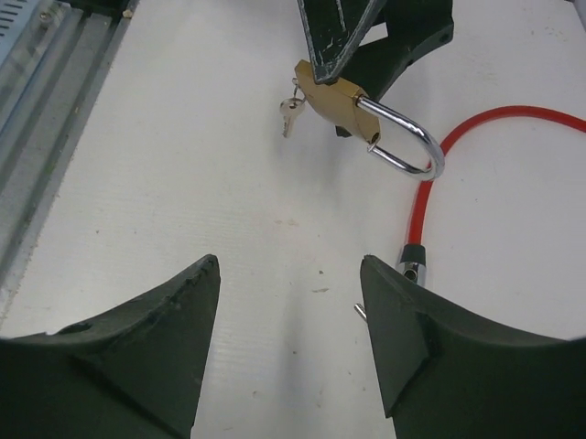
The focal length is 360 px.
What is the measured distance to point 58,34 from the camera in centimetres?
36.9

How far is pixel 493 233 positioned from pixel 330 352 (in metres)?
0.226

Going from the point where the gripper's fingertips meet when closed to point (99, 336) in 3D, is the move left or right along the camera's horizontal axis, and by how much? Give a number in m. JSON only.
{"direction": "left", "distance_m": 0.035}

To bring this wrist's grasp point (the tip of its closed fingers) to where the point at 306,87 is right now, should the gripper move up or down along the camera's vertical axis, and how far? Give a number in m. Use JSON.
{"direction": "up", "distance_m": 0.107}

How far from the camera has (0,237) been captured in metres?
0.276

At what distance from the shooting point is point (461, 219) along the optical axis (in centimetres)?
38.0

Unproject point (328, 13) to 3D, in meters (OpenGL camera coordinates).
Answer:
(0.021, 0.128, -0.217)

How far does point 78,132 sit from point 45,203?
0.250 ft

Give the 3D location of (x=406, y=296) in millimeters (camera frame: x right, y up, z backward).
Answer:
(31, -21, -98)

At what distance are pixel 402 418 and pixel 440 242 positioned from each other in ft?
0.959

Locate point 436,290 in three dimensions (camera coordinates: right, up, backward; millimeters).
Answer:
(135, -65, -337)

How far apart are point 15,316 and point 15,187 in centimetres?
11.1

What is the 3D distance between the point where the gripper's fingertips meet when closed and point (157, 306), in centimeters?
6.9

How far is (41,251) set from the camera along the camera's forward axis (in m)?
0.275

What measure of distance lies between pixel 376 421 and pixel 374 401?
0.047 ft

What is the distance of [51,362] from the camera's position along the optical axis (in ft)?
0.154

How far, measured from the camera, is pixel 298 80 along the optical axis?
9.41 inches

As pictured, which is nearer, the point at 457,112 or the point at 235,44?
the point at 235,44

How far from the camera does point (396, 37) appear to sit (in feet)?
0.929

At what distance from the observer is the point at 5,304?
25.6cm

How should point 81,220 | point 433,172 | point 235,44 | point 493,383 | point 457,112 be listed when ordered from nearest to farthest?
point 493,383 < point 433,172 < point 81,220 < point 235,44 < point 457,112

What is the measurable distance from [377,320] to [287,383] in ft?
0.589

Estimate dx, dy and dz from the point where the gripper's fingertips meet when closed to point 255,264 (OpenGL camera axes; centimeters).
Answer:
(-3.3, -1.9, -15.9)

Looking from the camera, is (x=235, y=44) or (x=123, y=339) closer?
(x=123, y=339)

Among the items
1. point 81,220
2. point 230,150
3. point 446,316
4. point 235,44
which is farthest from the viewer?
point 235,44

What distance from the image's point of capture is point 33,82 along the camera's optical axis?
1.110 feet

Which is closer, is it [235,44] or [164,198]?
[164,198]
